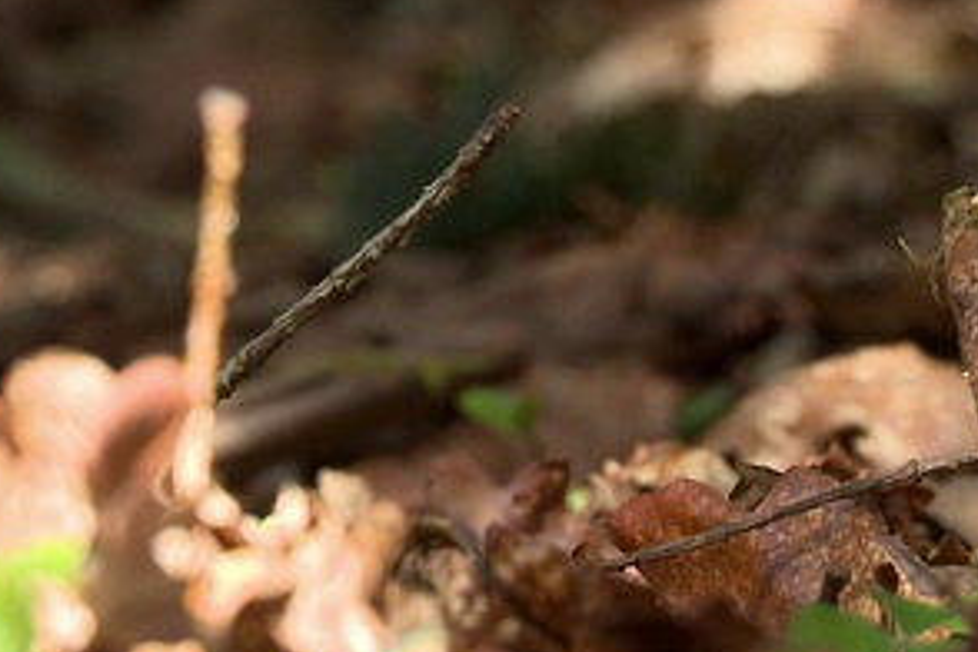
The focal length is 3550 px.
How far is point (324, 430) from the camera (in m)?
0.497
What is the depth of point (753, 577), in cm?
37.8
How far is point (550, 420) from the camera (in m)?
0.495
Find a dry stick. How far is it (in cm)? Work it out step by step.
Location: (211, 284)
Edges: (187, 503), (227, 91)
Apparent span = √((227 − 187)² + (503 − 91)²) = 414 px
Physical span ≈ 3.9 cm
Depth = focal length × physical span / apparent span = 3550 × 3.9 / 414 = 33.4 cm
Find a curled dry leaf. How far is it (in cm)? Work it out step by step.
Location: (766, 553)
Edges: (610, 533), (933, 580)
Apparent span = √((933 − 610)² + (580 − 533)²) = 326 px
Physical span ≈ 3.5 cm
Depth = focal length × physical span / apparent span = 3550 × 3.5 / 326 = 38.1 cm
